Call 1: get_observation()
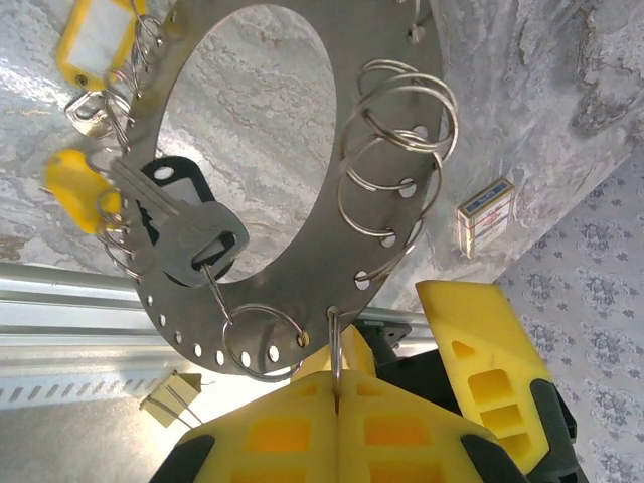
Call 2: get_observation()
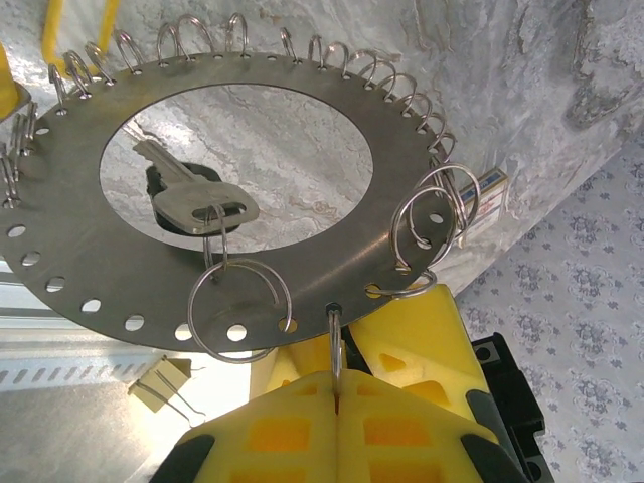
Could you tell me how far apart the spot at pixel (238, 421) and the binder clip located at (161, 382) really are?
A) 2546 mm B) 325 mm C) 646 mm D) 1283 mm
B
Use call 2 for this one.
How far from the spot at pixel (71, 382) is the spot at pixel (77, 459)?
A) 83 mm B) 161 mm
B
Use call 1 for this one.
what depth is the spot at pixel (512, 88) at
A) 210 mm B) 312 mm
B
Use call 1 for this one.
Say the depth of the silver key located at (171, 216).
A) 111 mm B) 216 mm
A
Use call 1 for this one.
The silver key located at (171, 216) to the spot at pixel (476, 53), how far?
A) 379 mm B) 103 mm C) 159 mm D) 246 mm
D
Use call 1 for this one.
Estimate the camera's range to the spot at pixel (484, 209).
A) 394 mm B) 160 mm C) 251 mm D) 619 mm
A
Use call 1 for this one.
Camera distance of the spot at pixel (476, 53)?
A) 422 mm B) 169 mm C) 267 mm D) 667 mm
C
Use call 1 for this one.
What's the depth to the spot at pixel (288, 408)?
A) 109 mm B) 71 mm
B
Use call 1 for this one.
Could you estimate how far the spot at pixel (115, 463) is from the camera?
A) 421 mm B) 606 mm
A
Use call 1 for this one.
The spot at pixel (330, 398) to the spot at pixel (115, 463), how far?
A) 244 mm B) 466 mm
B
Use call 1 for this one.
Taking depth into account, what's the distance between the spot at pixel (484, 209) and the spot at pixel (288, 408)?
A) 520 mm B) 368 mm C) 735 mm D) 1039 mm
B
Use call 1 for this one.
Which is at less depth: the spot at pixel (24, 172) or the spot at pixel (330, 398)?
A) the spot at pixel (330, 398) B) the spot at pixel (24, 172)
A
